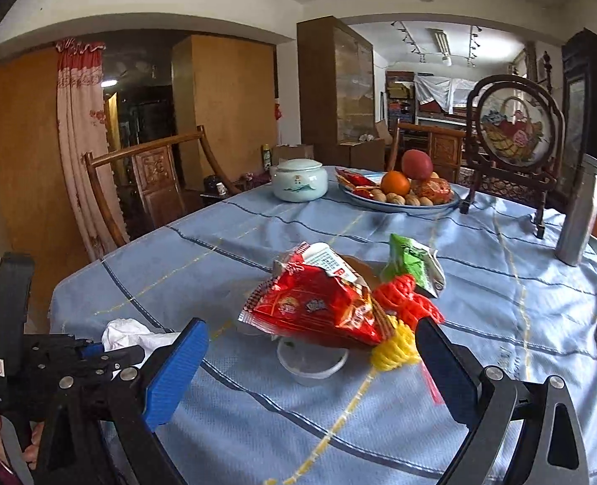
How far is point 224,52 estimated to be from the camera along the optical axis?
5.776ft

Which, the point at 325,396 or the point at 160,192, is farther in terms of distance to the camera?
the point at 160,192

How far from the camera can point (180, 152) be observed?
6.797 feet

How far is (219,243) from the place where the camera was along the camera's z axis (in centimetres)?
42.7

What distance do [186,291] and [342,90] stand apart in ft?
8.490

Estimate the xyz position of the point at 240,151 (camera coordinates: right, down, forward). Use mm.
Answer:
(-558, -863, 2291)

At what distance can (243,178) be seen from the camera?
2.374 m

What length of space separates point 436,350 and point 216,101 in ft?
7.655

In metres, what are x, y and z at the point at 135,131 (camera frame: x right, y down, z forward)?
(-2.442, -1.648, 3.010)

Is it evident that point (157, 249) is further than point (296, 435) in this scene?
Yes

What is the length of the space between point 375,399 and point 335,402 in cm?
3.2

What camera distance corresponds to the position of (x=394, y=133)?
3.905ft

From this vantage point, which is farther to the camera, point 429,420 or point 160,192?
point 160,192

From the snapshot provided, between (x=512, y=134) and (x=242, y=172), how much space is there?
227.8 centimetres

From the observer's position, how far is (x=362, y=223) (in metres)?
0.478

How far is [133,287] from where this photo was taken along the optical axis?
1.058 ft

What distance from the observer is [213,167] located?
104.4 centimetres
